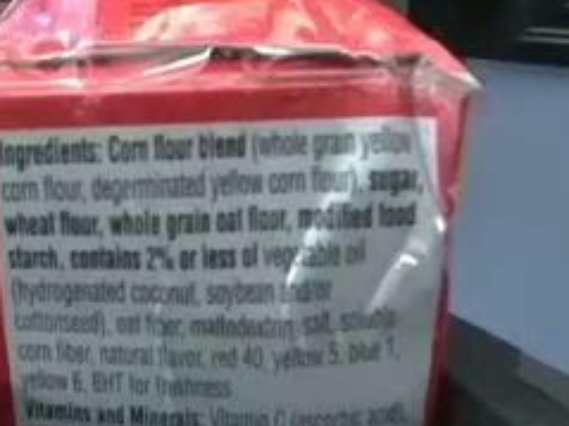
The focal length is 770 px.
What's the depth of the surface at (505, 120) in this frame? Measure in mm. Number only.

548

Find the depth of the surface at (377, 348). Measure in mm. Number only.

70

What's the distance from my viewpoint to the surface at (79, 63)? Measure in mm. Number only.

63

How far from the camera would you say the surface at (239, 79) is? Measure in mm. Number only.

61

Which of the surface at (563, 13) or the surface at (482, 241) is the shorter distance from the camera?

surface at (482, 241)

Can you measure the surface at (482, 241) to the surface at (79, 63)? Measure in mm. Number only.

424

